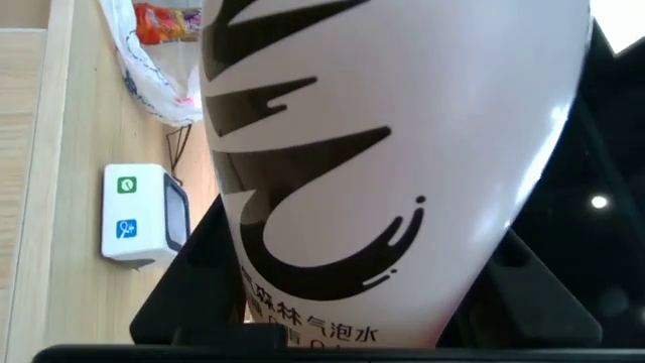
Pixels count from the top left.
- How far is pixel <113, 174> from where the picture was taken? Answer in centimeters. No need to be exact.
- about 33 cm
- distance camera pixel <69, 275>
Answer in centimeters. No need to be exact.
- about 25 cm
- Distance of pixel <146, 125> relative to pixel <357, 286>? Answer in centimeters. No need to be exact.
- about 62 cm
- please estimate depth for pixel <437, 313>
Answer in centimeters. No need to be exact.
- about 7 cm
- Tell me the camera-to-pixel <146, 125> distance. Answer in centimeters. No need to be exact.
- about 59 cm
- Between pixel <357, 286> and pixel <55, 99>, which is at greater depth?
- pixel <55, 99>
